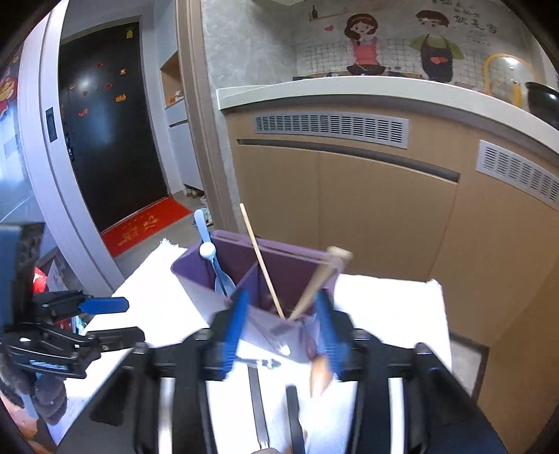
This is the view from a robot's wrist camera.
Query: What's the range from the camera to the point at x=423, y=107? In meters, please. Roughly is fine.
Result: 0.36
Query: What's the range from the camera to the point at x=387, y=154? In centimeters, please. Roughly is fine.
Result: 51
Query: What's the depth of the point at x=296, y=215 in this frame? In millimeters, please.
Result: 891
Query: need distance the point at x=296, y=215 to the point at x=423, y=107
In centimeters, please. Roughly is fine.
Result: 64
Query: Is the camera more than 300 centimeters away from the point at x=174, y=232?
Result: No
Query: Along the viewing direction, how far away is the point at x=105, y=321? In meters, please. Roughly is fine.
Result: 0.28
